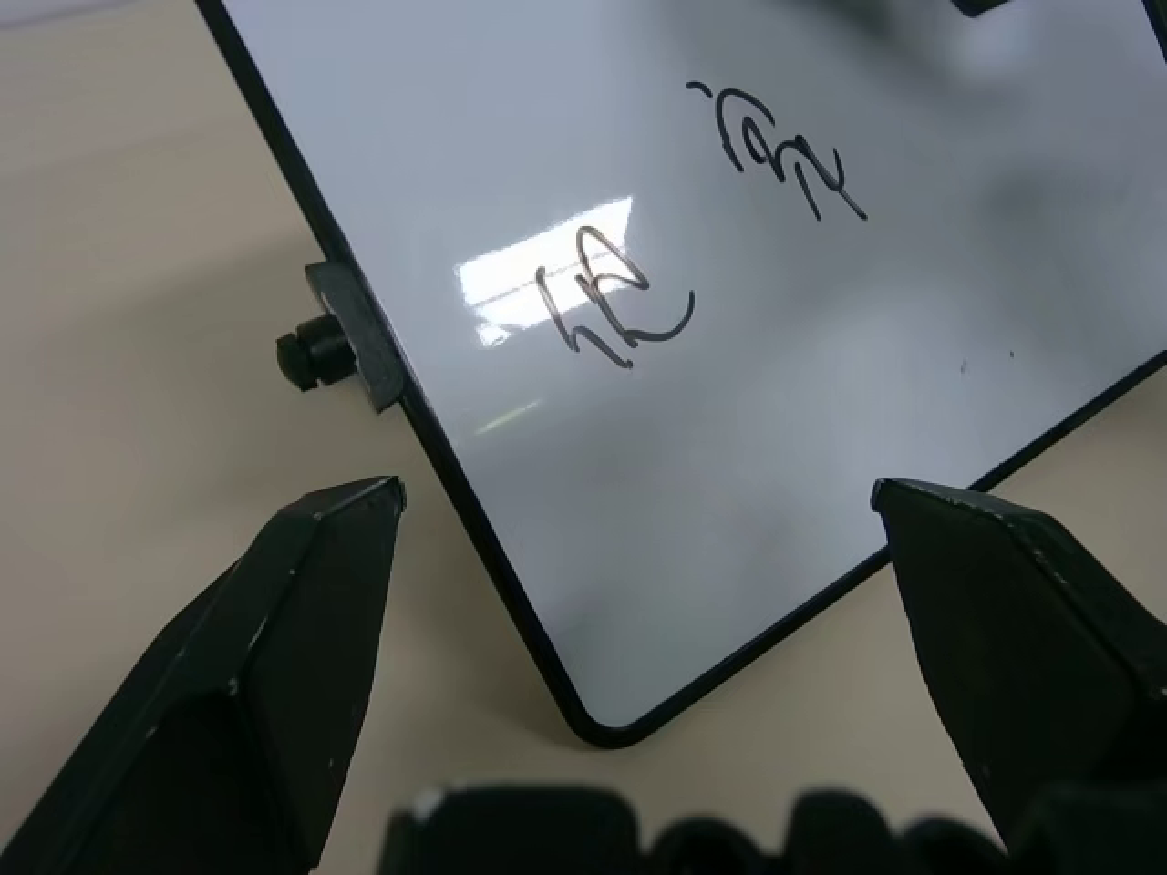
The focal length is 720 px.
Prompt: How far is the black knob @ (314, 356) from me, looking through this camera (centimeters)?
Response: 14.5 cm

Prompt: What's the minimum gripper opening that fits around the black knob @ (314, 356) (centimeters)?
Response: 1.5 cm

